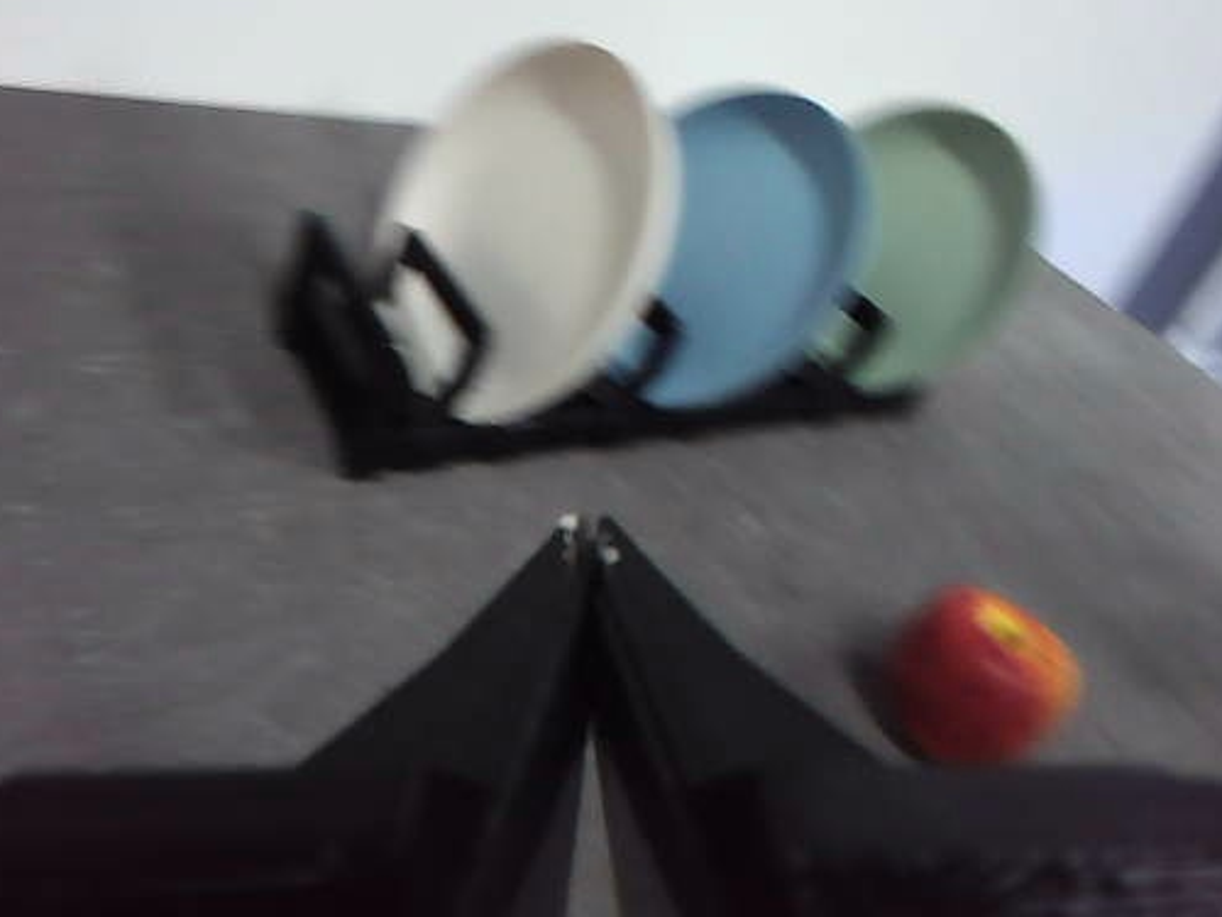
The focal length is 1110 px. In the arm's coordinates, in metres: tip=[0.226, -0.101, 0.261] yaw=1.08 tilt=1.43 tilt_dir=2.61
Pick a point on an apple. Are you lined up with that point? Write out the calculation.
Apple: at (983, 673)
Where the gripper would land if lowered vertically: below the image
Offset right in the image ≈ 0.230 m
Offset up in the image ≈ 0.229 m
Image right, in the arm's axes = (cos(yaw), sin(yaw)) = (cos(1.08), sin(1.08)) = (0.471, 0.882)
Image up, in the arm's axes = (-sin(yaw), cos(yaw)) = (-0.882, 0.471)
Move = offset right * image right + offset up * image up = 0.230 * (0.471, 0.882) + 0.229 * (-0.882, 0.471) = (-0.094, 0.311) m
Goal = tip + move = (0.226, -0.101) + (-0.094, 0.311) = (0.132, 0.210) m
Length of the move = sqrt((-0.094)^2 + 0.311^2) = 0.325 m
Lined up (within 0.02 m)? 0.325 >= 0.02, so no
